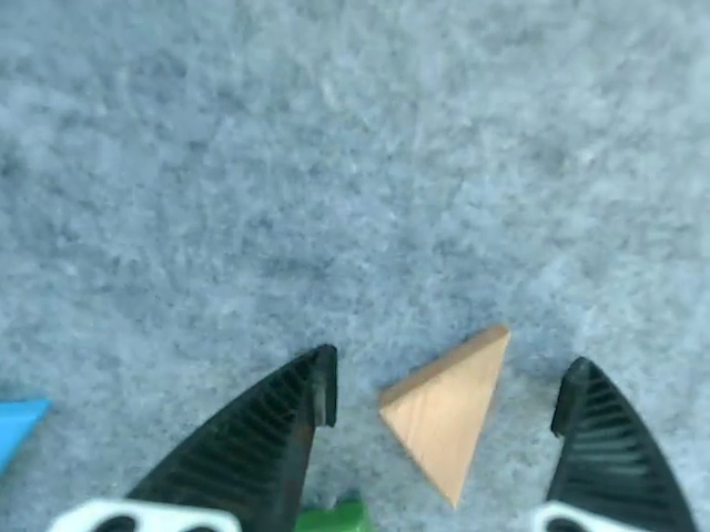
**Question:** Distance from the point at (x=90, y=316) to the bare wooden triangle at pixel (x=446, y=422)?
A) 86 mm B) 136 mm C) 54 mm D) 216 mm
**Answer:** A) 86 mm

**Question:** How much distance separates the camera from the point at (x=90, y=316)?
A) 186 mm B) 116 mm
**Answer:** B) 116 mm

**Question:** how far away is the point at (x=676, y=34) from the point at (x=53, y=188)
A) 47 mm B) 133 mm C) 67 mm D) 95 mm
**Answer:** B) 133 mm

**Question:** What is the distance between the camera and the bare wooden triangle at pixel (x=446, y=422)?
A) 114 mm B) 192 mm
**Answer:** A) 114 mm

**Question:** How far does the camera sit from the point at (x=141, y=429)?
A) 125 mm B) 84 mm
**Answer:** A) 125 mm

